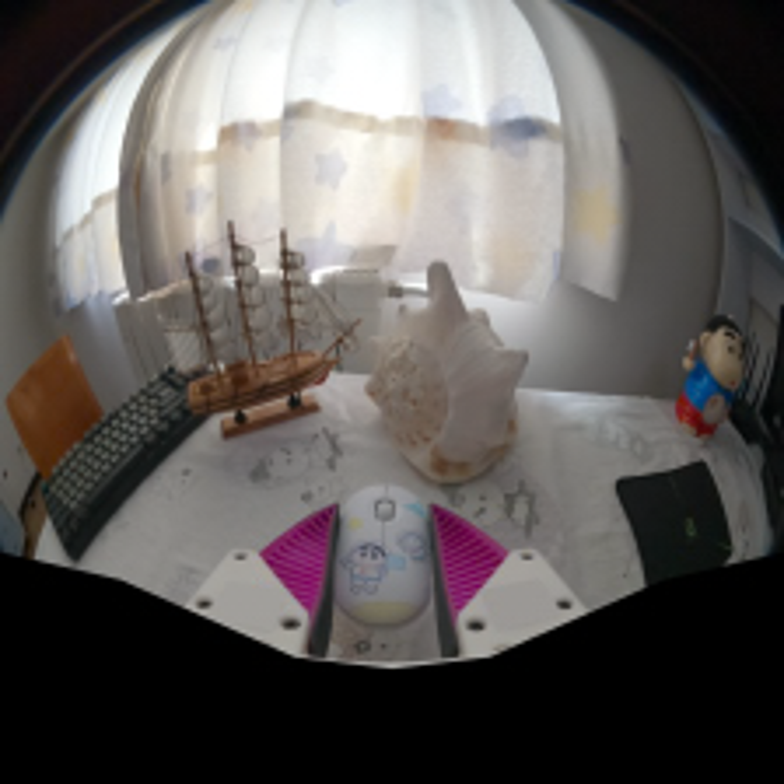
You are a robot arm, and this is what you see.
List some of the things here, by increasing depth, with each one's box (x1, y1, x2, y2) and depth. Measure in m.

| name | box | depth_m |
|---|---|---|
| large white seashell | [368, 262, 528, 483] | 0.282 |
| wooden model sailing ship | [186, 220, 357, 438] | 0.323 |
| white radiator | [112, 270, 388, 385] | 0.639 |

